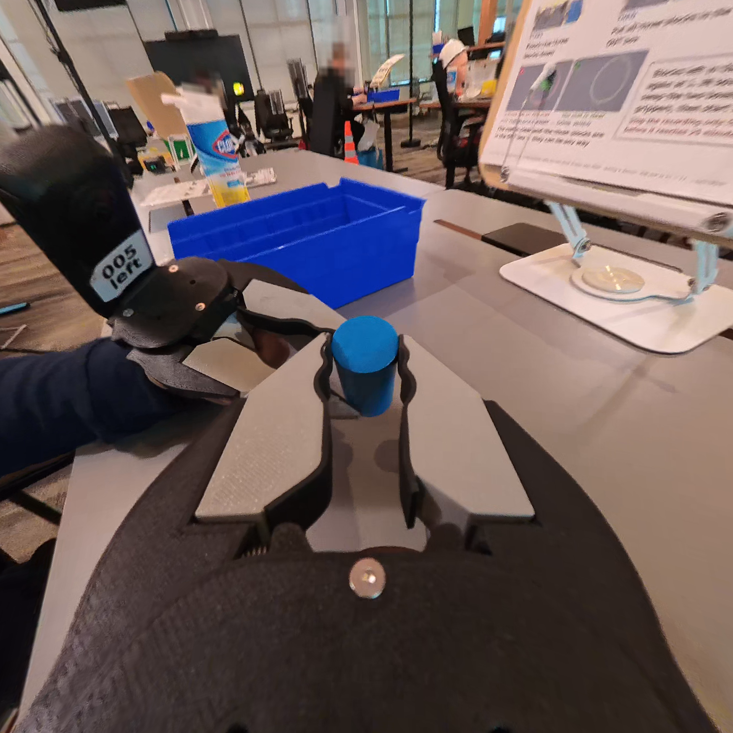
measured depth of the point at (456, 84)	272.8 cm
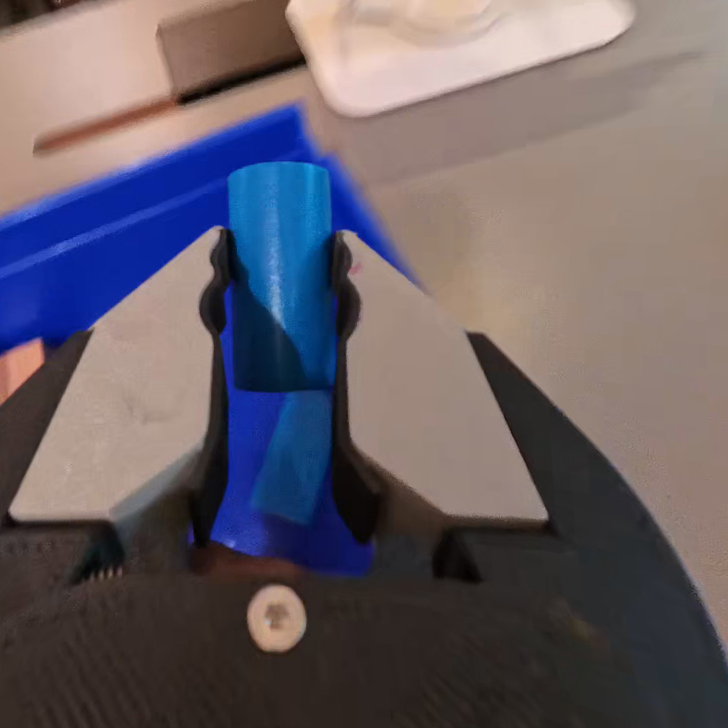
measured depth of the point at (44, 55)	35.3 cm
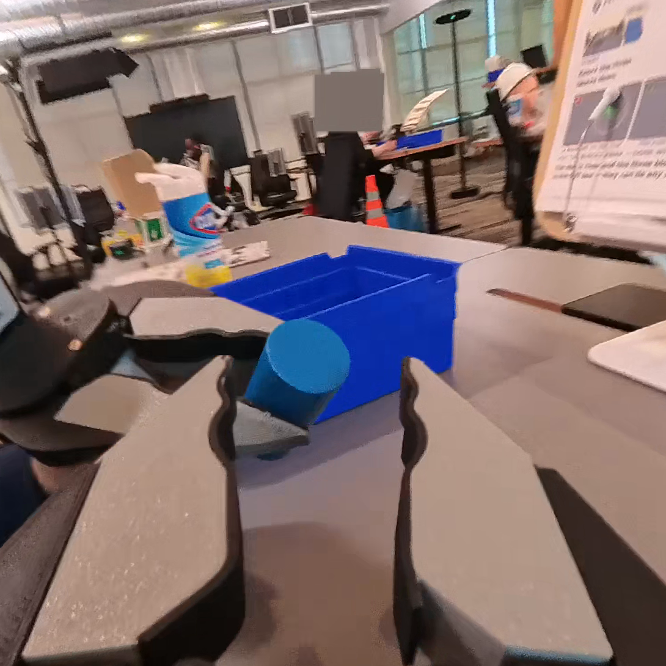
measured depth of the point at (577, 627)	6.0 cm
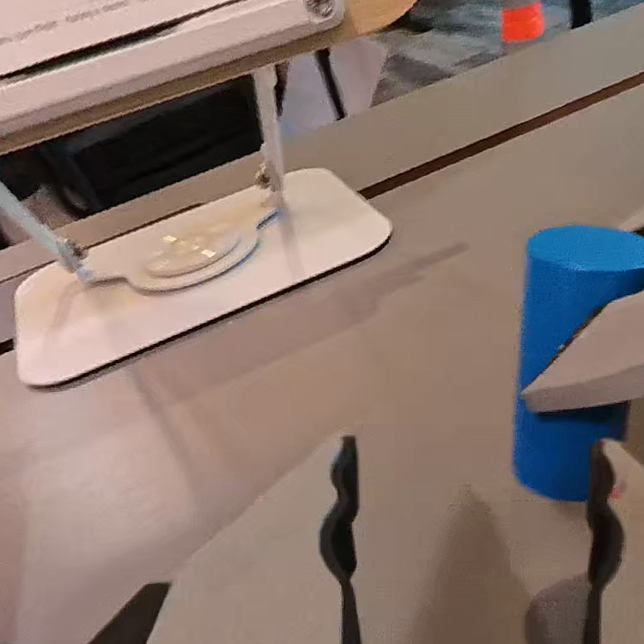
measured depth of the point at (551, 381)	13.8 cm
